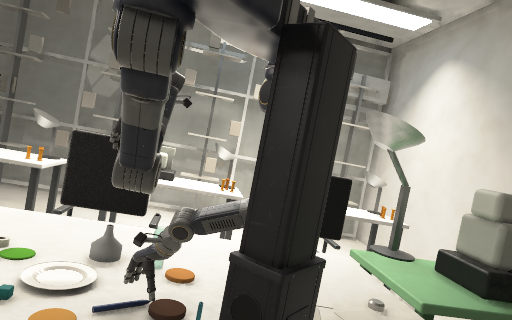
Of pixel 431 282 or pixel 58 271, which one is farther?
pixel 431 282

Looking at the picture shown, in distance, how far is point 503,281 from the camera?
161.1 centimetres

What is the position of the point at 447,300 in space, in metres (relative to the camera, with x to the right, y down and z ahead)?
(0.807, 0.592, 1.511)

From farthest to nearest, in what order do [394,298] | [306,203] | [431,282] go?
[431,282] > [394,298] > [306,203]

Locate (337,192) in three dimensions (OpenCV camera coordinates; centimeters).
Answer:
(53.2, 21.2, 233.9)

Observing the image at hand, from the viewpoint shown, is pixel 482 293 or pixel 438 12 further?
pixel 438 12

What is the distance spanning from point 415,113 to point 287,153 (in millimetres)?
4952

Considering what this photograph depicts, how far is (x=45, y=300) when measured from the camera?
916mm

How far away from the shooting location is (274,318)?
56.5 centimetres

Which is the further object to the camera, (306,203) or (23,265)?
(23,265)

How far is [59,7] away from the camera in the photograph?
4834 millimetres

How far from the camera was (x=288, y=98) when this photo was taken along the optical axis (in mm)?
595

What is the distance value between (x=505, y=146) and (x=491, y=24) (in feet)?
4.694

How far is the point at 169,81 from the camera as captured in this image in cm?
62.6

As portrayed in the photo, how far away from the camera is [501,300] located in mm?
1619

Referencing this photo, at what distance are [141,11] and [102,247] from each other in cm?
92.7

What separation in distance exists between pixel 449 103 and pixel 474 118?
50.3cm

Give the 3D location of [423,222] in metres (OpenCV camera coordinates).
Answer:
(2.058, 0.768, 4.404)

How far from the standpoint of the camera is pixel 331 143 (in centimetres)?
65.1

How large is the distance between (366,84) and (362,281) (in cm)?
458.5

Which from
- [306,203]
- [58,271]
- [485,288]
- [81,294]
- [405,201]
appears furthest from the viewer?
[405,201]

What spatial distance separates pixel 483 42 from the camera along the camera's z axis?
12.998 feet

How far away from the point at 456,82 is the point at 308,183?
4.441 meters
